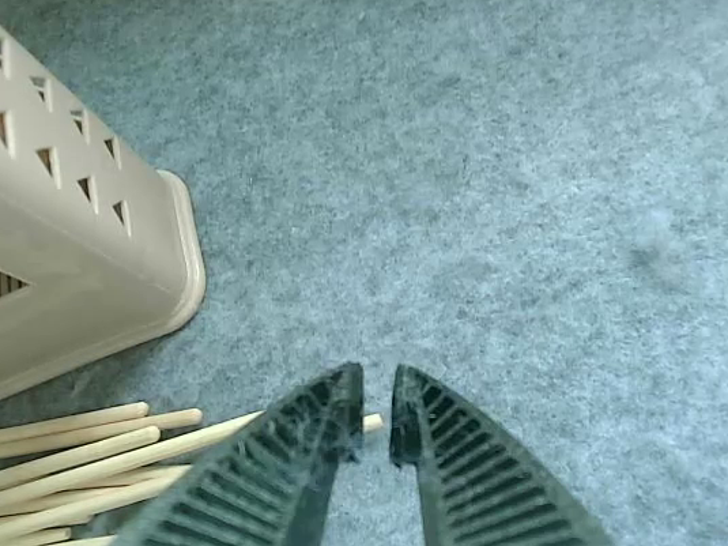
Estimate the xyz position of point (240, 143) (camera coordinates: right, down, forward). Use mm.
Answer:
(-52, -54, 261)

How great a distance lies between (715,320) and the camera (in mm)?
182

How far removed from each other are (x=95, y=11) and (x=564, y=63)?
23.3cm

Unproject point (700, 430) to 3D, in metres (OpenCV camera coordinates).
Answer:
(0.096, 0.045, 0.171)

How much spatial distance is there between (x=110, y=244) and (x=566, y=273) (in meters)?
0.146

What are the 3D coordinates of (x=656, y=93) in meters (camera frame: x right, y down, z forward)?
(0.107, -0.065, 0.218)

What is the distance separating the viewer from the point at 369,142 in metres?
0.244

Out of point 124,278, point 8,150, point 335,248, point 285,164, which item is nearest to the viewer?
point 8,150

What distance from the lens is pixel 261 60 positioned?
10.83 inches

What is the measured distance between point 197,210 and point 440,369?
0.396 feet

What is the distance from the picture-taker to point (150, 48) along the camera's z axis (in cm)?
29.7

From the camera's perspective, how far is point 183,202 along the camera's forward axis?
9.92 inches

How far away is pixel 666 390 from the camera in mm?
179

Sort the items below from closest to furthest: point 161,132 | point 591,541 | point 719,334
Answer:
point 591,541 < point 719,334 < point 161,132

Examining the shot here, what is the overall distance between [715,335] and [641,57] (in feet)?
0.358

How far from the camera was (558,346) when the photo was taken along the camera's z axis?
19.4cm

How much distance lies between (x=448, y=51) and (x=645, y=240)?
0.112 meters

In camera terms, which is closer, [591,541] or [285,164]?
[591,541]

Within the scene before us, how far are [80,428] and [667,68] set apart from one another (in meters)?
0.249

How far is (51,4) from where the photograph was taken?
32.8 cm

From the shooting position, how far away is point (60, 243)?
0.585 feet

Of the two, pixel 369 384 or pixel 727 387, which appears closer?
pixel 727 387

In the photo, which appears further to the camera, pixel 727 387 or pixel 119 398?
pixel 119 398
